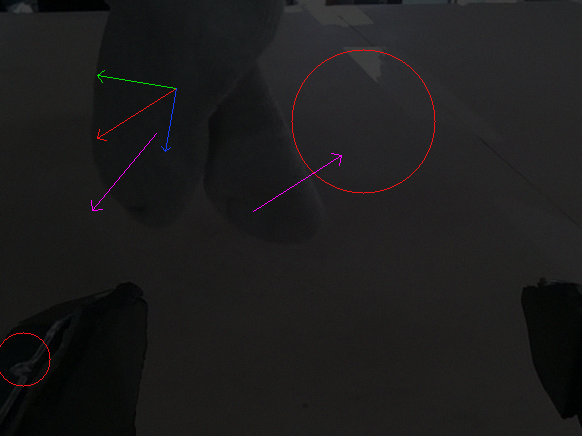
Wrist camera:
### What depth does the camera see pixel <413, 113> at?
about 43.0 cm

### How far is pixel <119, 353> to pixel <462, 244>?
about 24.4 cm

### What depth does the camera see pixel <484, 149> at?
about 39.0 cm

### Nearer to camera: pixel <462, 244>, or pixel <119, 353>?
pixel <119, 353>

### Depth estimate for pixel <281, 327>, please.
about 23.8 cm

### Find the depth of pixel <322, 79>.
about 47.5 cm

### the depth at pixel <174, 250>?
about 27.7 cm

